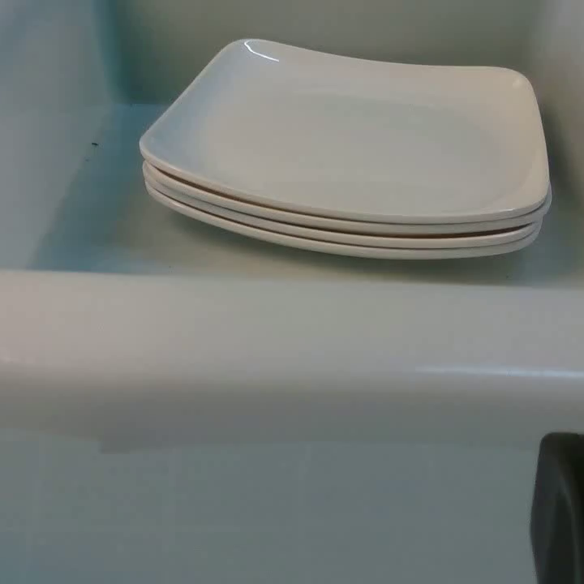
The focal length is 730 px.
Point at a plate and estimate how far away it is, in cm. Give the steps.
Position in the image: (313, 132)
Endpoints: (164, 113), (546, 157)
Size in pixels = sqrt((546 - 164)^2 + (157 - 113)^2) = 385 px
Real size ≈ 23.0 cm
Distance from the camera = focal length * real size / size in pixels = 730 * 23.0 / 385 = 43.6 cm
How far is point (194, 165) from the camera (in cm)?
40.0
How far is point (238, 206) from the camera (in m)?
0.389
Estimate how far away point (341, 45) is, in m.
0.567
